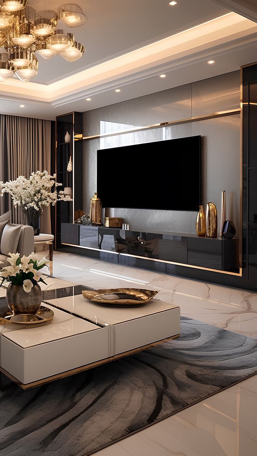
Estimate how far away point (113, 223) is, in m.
6.254
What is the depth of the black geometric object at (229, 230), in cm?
455.9
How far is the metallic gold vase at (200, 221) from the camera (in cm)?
485.5
